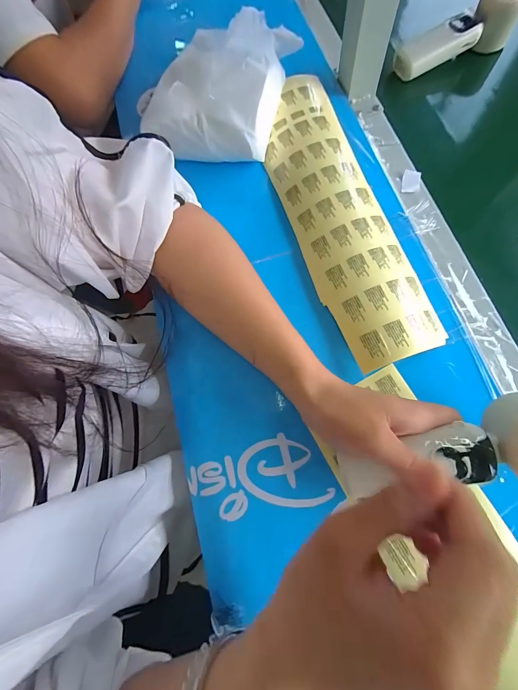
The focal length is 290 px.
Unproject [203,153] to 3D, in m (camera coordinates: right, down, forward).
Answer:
(-0.064, -0.228, 0.340)

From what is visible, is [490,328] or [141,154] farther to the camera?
[490,328]

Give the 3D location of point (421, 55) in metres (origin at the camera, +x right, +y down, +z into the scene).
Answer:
(0.213, -0.379, 0.353)

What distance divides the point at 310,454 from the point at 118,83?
1.897ft

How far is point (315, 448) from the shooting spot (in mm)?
260

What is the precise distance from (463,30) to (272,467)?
584mm

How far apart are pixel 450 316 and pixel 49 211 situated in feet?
1.101

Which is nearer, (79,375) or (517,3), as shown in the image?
(79,375)

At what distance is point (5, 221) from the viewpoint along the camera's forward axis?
6.90 inches

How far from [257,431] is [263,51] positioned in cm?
38.9

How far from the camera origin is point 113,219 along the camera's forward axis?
0.211 m

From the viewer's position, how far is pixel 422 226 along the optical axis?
1.000ft

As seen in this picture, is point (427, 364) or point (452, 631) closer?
point (452, 631)

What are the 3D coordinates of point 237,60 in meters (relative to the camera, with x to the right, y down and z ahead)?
(-0.021, -0.309, 0.304)

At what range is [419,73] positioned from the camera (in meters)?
0.370

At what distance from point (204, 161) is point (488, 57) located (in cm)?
44.6

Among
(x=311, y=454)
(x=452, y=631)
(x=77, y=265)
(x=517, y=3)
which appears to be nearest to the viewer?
(x=452, y=631)

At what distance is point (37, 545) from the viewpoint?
17.3 centimetres

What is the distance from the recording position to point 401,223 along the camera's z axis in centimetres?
30.3

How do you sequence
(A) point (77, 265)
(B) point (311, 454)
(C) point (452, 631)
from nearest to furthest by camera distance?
1. (C) point (452, 631)
2. (A) point (77, 265)
3. (B) point (311, 454)

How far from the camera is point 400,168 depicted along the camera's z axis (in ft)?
1.085

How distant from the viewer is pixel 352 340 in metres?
0.264

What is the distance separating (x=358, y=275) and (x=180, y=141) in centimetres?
25.9
